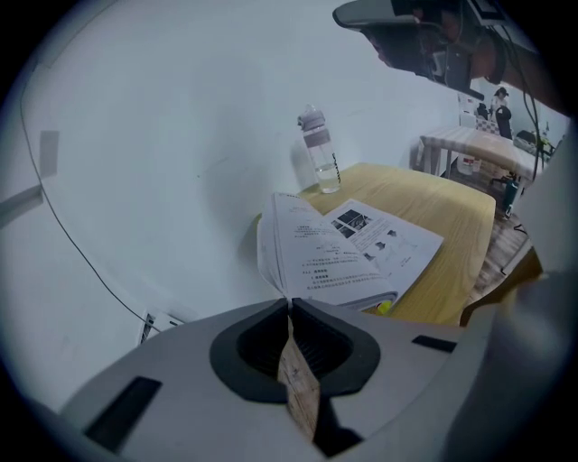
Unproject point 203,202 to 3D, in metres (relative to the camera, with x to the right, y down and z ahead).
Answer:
(-0.337, -0.114, 0.485)

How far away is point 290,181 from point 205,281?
0.68m

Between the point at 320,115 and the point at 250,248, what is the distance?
62.4 cm

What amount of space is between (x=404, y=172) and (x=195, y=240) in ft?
3.02

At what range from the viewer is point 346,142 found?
1.881 feet

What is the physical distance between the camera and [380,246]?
9.33 inches

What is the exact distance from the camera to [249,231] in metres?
0.62

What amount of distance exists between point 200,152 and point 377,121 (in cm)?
88.4

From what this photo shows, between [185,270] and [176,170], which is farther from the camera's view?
[185,270]

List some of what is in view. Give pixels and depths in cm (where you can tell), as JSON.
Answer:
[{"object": "bottle", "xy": [320, 157], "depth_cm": 42.7}, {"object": "book", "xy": [349, 248]}]

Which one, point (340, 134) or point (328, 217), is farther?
point (340, 134)

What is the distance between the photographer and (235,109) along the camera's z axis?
36.7 cm

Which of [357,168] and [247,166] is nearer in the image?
[247,166]

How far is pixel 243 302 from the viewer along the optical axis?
2.760 feet

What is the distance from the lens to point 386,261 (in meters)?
0.21

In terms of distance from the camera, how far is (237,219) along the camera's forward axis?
22.62 inches

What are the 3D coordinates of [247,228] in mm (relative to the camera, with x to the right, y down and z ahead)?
(-191, -12, 610)

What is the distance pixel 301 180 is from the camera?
0.59 metres
